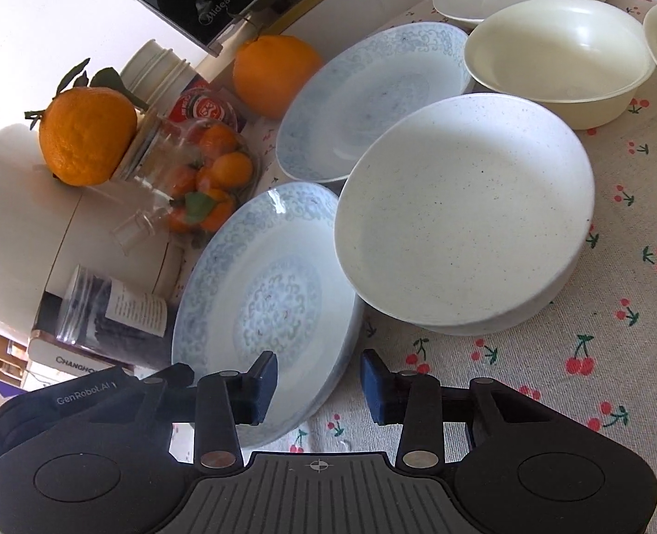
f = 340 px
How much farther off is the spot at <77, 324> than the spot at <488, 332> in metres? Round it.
approx. 0.11 metres
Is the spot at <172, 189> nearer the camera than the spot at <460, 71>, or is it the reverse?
the spot at <460, 71>
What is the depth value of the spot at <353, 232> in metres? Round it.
approx. 0.15 metres
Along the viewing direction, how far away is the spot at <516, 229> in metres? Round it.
approx. 0.14 metres
